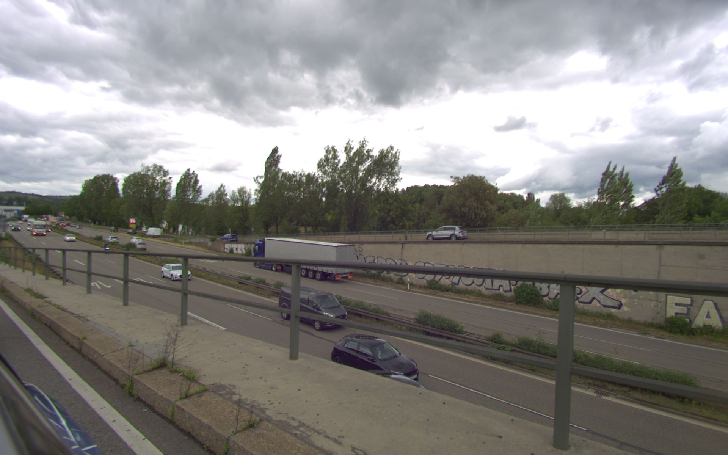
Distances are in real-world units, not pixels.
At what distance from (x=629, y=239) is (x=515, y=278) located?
10.4 metres

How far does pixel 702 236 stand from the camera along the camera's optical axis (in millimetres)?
29721

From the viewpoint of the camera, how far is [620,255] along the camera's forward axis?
2788cm

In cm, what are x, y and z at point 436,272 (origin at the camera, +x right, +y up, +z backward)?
(790, -449, -3803)

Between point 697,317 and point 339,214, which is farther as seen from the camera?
point 339,214

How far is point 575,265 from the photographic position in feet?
97.9

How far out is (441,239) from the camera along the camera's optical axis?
4096 centimetres

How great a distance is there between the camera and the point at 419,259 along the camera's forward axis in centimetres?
3945

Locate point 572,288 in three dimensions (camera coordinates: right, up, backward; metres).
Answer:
(16.95, -4.78, -29.94)

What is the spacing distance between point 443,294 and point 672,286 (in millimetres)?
16985

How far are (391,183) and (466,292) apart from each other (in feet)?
112

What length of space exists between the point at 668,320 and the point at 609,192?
49.6 ft

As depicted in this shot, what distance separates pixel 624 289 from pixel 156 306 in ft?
112

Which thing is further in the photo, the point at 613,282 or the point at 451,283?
the point at 451,283

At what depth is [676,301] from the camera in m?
25.8

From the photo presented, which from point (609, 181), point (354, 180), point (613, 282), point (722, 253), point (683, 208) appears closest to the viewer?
point (722, 253)

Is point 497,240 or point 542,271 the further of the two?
point 497,240

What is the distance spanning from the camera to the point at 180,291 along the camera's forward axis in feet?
109

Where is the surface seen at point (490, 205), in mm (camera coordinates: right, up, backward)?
(15657, 2411, -44973)

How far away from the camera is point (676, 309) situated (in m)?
25.7

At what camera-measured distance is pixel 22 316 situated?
7.19 metres

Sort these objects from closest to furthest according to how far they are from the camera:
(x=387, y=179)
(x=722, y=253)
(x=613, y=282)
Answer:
(x=722, y=253)
(x=613, y=282)
(x=387, y=179)

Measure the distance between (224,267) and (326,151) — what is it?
27.1 m
